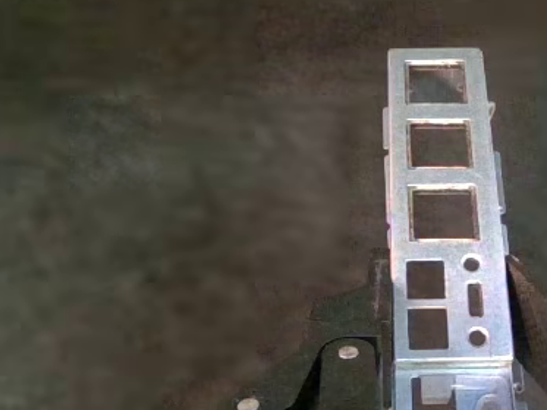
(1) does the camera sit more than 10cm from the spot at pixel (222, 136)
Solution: Yes
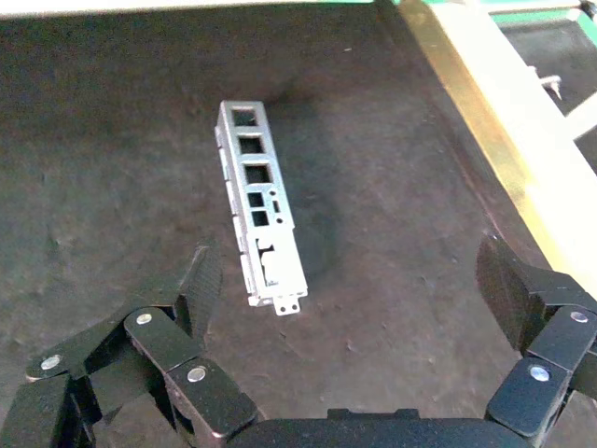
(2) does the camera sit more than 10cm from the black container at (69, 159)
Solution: Yes
